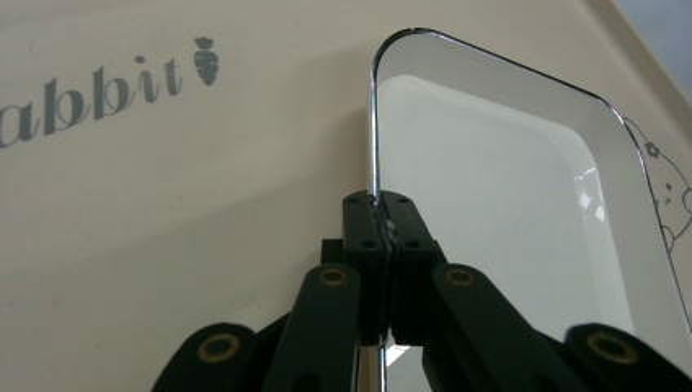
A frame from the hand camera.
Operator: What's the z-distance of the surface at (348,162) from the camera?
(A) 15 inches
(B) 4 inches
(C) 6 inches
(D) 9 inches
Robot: C
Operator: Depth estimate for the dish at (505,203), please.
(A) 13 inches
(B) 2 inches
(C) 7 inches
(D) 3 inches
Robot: C
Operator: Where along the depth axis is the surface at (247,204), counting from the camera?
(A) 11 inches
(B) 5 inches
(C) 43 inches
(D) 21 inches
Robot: B
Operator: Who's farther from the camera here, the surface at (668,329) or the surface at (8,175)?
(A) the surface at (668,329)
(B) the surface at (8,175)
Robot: A
